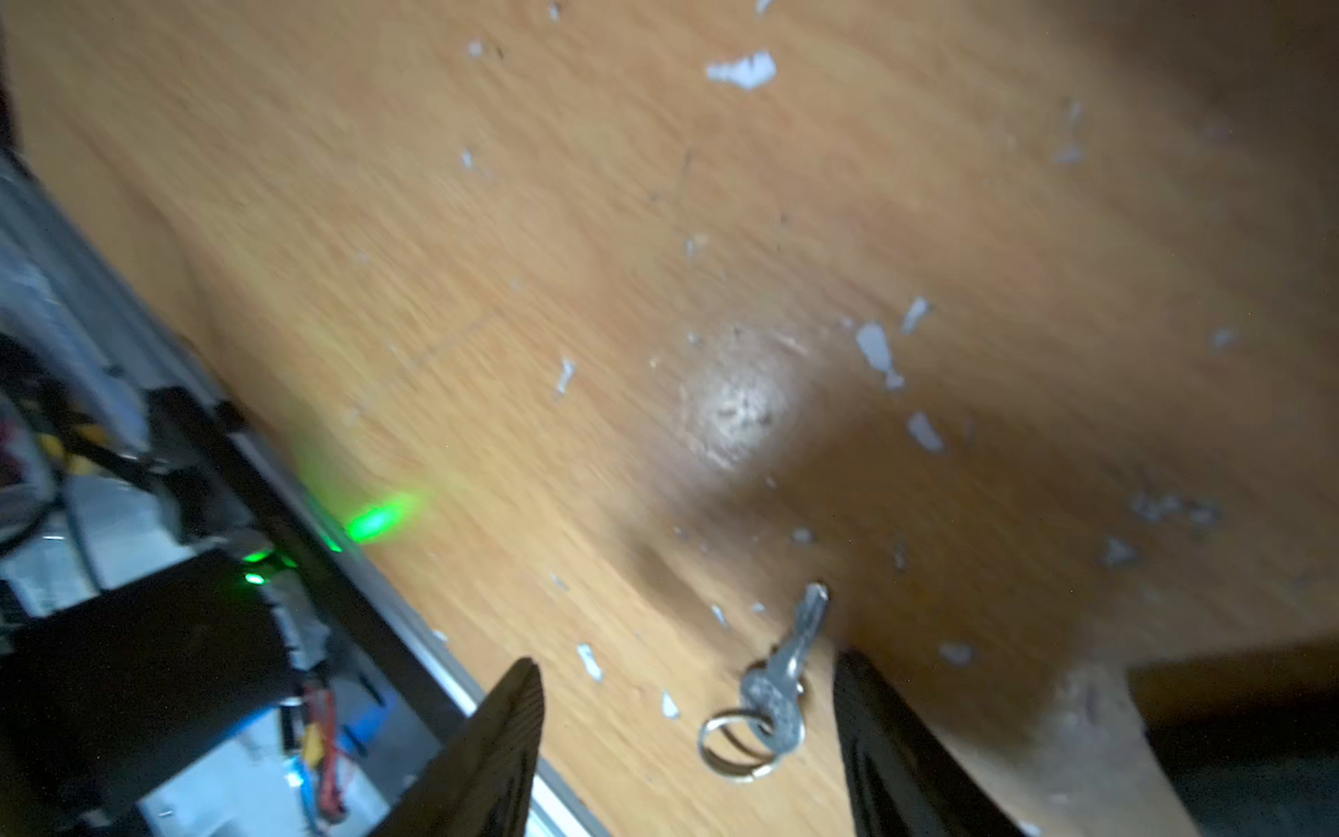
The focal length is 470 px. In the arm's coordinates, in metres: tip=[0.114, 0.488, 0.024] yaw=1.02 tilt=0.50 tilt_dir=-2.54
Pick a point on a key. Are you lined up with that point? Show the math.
Key: pixel (769, 690)
Spot straight below the gripper: (713, 623)
Gap right in the image: about 0.014 m
Gap up in the image: about -0.010 m
Image right, in the arm's axes = (cos(yaw), sin(yaw)) = (cos(1.02), sin(1.02)) = (0.523, 0.852)
Image up, in the arm's axes = (-sin(yaw), cos(yaw)) = (-0.852, 0.523)
Move = gap right * image right + gap up * image up = 0.014 * (0.523, 0.852) + (-0.010) * (-0.852, 0.523) = (0.016, 0.007) m
Goal = tip + move = (0.114, 0.488) + (0.016, 0.007) = (0.130, 0.495) m
Length of the move = sqrt(0.016^2 + 0.007^2) = 0.017 m
Lined up (within 0.02 m)? 0.017 < 0.02, so yes
